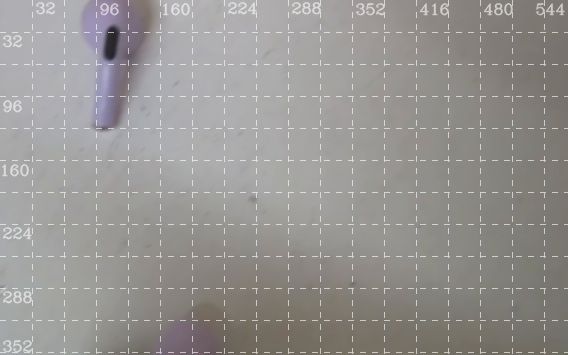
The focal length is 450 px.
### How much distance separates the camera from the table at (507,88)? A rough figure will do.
13 cm.

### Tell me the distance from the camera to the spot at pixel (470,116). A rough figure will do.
12 cm.

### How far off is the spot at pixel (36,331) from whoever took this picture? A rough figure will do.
10 cm.

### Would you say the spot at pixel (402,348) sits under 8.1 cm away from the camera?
No.

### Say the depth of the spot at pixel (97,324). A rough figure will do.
10 cm.

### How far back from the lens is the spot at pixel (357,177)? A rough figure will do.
12 cm.

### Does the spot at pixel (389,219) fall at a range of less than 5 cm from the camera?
No.

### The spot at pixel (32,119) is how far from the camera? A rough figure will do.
11 cm.

